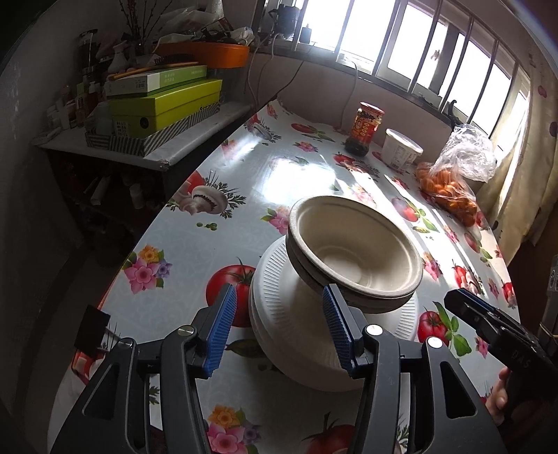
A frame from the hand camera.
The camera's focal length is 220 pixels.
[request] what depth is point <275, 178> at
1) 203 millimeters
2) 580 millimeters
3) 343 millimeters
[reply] 3
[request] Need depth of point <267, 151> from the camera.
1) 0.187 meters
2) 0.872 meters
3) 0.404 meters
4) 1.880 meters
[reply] 3
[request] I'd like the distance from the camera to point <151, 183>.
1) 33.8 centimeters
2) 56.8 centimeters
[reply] 2
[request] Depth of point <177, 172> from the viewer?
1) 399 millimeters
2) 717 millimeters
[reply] 1
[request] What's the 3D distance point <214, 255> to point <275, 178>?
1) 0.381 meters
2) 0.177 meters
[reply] 2
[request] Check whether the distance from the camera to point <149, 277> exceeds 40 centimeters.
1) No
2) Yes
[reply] 1
